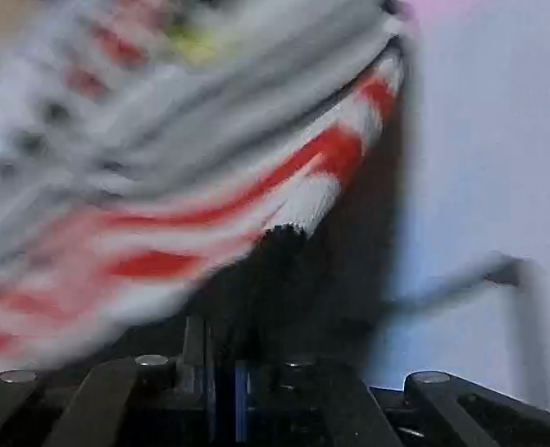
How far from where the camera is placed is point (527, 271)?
0.563ft

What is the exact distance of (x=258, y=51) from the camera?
1.116 ft

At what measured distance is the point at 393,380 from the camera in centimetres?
18.2

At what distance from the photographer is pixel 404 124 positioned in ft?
0.777

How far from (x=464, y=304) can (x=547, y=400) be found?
4.3 cm

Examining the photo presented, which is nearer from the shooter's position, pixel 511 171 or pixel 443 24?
pixel 511 171

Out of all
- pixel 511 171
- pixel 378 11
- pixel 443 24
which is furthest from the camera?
pixel 378 11

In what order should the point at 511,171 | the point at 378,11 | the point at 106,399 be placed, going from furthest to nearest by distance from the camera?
the point at 378,11
the point at 511,171
the point at 106,399

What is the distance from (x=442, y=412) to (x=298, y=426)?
0.074 feet

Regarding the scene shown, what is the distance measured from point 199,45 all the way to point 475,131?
241 millimetres

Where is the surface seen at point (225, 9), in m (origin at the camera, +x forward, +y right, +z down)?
(0.404, -0.033, -0.147)

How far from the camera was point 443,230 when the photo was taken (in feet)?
0.658

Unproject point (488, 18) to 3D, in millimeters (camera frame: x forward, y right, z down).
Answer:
(233, 90, -83)

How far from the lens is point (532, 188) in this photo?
183 millimetres

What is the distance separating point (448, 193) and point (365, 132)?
0.048 m

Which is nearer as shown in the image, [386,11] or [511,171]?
[511,171]

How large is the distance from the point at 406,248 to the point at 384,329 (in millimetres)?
30

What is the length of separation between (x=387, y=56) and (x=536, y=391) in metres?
0.161

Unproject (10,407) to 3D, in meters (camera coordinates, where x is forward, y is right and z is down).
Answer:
(0.078, -0.037, 0.026)

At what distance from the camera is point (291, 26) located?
13.01 inches

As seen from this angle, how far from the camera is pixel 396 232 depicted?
0.213 meters

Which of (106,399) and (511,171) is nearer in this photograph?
(106,399)

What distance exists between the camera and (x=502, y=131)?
20.3 centimetres
